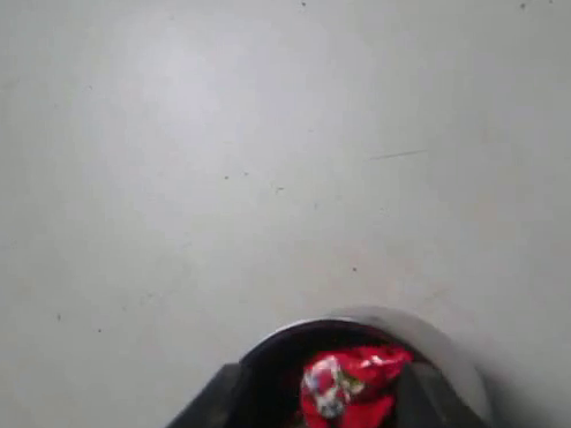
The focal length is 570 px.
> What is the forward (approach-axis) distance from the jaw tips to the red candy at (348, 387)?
17 mm ahead.
